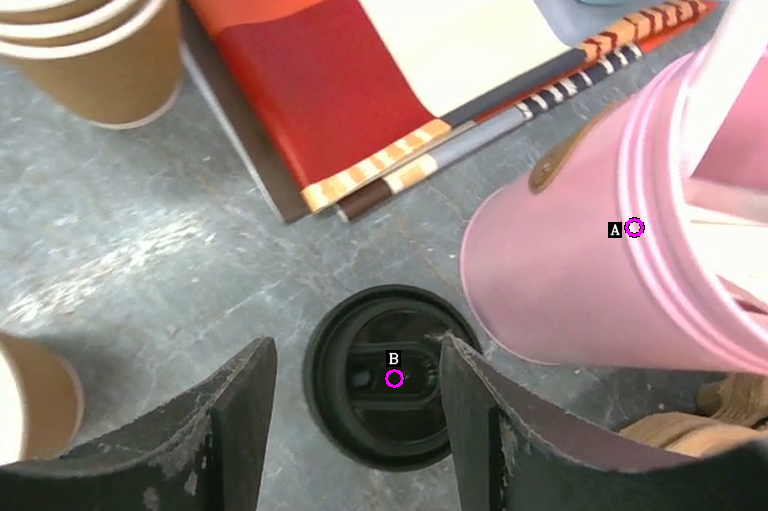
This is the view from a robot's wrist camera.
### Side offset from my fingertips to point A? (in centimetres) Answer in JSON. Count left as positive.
{"left_cm": -7.9}

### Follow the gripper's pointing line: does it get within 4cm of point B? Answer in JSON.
{"result": false}

